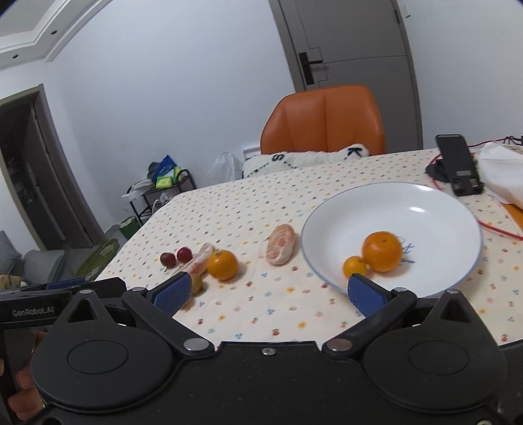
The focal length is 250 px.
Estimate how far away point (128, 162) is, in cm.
201.3
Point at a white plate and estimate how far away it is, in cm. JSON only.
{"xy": [425, 203], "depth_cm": 27.0}
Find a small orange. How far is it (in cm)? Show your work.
Location: (354, 266)
Edges: (341, 269), (366, 264)
Span in pixels = √((366 − 341)² + (269 − 264)²) = 25 px
Physical span ≈ 2.4 cm
Depth = focal length × physical span / span in pixels = 250 × 2.4 / 25 = 24.0 cm
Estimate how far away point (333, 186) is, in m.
0.434
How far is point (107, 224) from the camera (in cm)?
241.6
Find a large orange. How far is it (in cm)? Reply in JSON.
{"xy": [382, 250], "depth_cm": 21.2}
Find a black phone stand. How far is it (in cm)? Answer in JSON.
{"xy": [458, 165], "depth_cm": 30.5}
